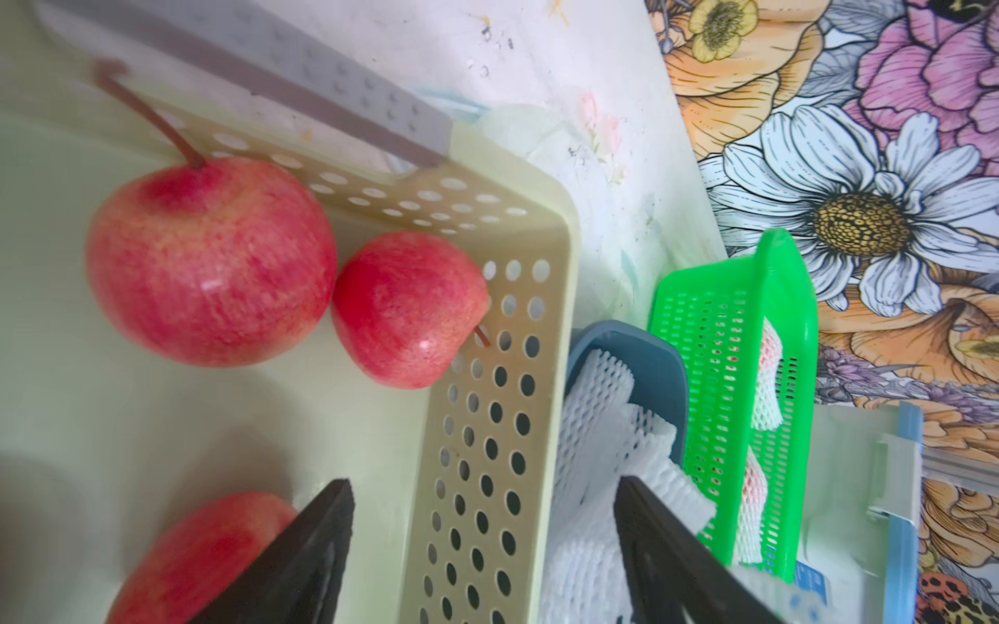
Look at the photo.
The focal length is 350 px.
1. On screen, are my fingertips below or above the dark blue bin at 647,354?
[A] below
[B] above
[A]
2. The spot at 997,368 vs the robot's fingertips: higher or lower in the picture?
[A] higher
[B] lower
[A]
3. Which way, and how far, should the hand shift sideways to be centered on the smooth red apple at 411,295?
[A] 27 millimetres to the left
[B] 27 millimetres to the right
[A]
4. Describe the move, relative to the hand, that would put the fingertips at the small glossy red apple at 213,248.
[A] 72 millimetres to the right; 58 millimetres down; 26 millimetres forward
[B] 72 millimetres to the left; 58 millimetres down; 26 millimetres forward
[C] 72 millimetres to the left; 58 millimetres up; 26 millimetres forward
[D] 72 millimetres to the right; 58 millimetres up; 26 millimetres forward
[C]
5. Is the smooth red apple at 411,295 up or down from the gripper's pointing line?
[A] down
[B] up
[B]
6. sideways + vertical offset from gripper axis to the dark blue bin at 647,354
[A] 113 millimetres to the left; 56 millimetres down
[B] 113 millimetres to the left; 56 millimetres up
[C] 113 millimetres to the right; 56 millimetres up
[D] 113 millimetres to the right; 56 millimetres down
[D]
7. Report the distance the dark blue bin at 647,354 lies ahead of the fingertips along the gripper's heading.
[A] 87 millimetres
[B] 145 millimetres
[B]
